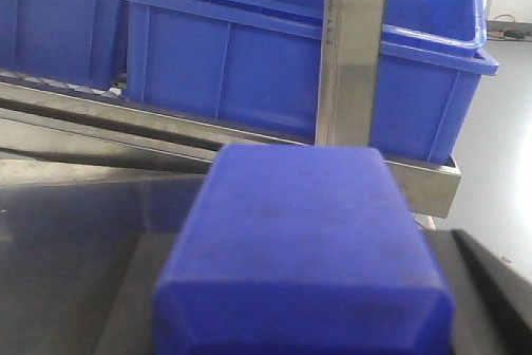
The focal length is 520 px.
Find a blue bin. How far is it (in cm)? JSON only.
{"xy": [301, 286], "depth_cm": 7.3}
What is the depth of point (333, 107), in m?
0.60
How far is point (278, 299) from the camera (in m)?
0.07
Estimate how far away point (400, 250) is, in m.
0.08
